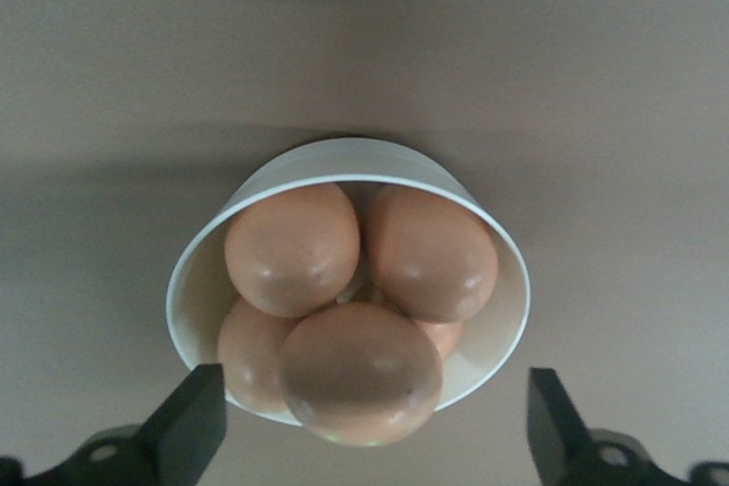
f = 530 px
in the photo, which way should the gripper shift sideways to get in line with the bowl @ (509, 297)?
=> right
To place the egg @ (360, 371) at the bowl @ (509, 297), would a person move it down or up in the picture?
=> up
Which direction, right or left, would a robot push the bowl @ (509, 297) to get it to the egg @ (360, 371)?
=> left
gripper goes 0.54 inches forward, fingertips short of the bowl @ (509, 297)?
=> yes
